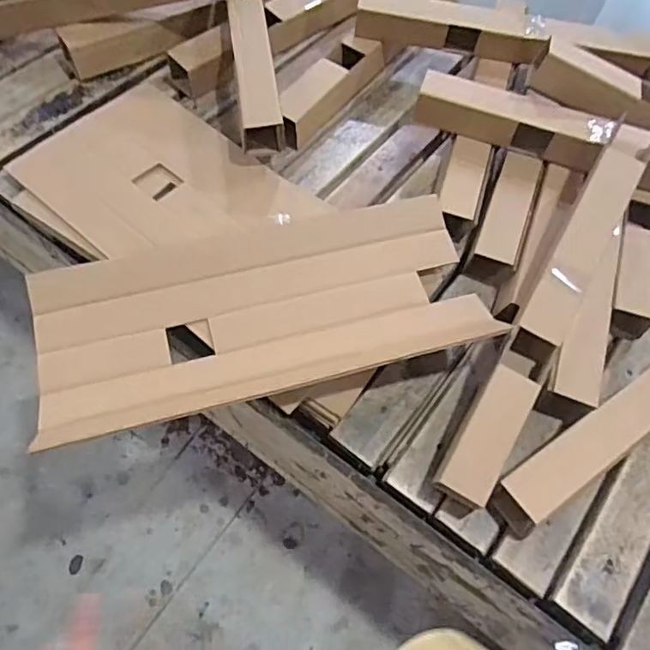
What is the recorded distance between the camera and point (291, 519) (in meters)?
1.339

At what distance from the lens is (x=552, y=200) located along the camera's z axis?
1066mm

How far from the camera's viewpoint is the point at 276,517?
1.350m

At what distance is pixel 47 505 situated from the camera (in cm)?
132.4

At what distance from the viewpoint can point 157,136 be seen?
42.66 inches

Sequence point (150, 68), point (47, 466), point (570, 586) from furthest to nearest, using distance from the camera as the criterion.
1. point (47, 466)
2. point (150, 68)
3. point (570, 586)

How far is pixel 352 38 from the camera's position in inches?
47.36

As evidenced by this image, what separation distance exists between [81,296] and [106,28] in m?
0.609

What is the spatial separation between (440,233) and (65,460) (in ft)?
3.277

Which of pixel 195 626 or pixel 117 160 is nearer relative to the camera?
pixel 117 160

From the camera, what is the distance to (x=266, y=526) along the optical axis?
4.413 ft

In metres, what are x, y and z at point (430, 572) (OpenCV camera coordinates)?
(0.187, 0.440, 1.024)

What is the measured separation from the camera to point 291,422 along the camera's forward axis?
93.5cm

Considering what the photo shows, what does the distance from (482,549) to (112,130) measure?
0.973 m

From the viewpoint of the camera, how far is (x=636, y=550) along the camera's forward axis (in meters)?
0.850

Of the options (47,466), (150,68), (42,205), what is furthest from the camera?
(47,466)

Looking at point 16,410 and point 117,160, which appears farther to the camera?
point 16,410

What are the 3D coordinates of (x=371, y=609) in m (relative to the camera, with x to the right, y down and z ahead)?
(0.105, 0.641, 1.299)

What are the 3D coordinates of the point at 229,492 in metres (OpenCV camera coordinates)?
(-0.231, 0.406, 1.395)

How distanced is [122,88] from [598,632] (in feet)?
4.087

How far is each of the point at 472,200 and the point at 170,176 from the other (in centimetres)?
55.3

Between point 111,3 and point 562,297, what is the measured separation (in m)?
1.031

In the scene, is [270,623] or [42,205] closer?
[42,205]
